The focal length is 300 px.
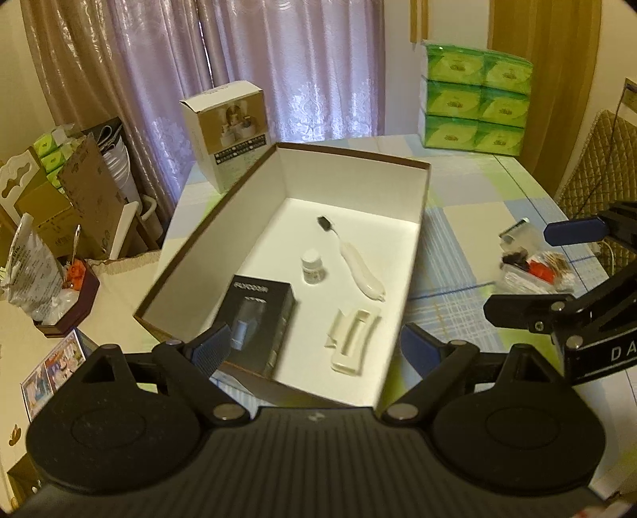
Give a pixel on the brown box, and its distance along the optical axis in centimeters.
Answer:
(425,187), 38.4 centimeters

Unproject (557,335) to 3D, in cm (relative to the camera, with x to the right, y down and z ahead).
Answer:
(10.7, 3.6, 9.6)

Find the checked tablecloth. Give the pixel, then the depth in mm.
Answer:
(478, 191), 529 mm

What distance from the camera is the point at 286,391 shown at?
0.217 m

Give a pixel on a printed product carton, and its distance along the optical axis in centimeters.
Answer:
(226, 131), 49.4 centimeters

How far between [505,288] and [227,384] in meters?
0.379

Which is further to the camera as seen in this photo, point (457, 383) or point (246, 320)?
point (246, 320)

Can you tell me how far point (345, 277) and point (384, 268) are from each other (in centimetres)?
5.8

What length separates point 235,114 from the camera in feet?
1.581

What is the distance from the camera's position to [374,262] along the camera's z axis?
432 millimetres

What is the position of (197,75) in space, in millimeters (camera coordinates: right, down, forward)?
(-572, -856, 1152)

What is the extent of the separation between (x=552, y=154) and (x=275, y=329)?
42.66 inches

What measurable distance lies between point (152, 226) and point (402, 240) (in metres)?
1.468

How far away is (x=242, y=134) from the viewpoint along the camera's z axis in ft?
1.703

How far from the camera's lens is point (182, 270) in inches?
12.53

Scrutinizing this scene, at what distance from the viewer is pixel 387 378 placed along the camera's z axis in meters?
0.316

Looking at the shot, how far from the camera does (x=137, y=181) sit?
1440 millimetres

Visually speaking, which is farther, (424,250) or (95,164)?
(95,164)

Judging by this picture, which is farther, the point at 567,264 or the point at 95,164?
the point at 95,164

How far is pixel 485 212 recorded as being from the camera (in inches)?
19.20
